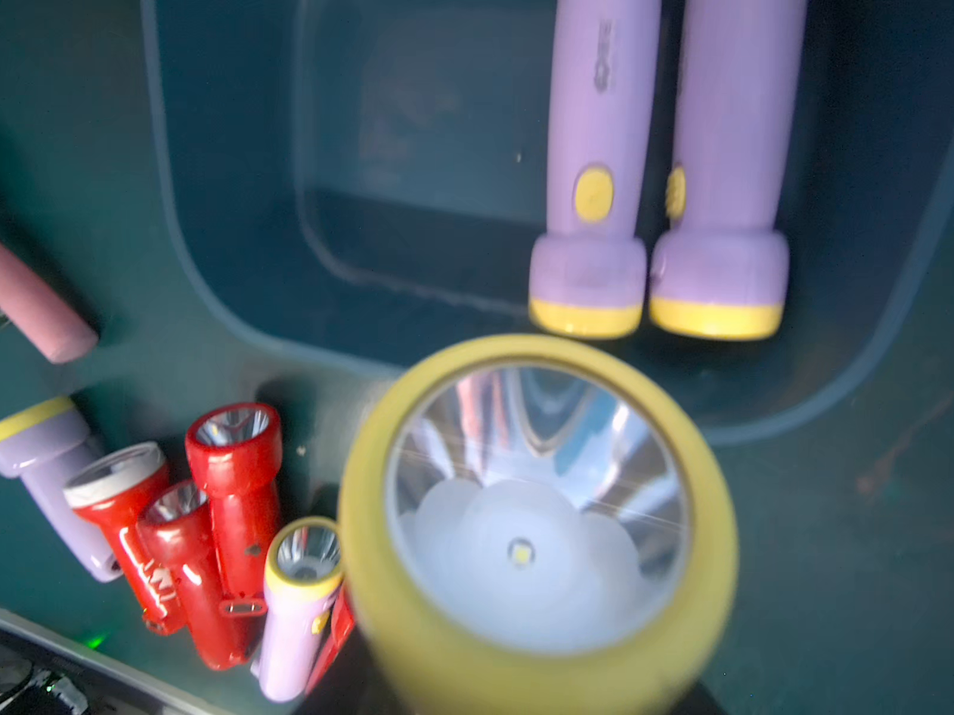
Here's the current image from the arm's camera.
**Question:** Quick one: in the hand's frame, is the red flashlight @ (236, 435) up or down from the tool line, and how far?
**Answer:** Down by 2.2 inches

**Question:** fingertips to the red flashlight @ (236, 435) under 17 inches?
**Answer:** Yes

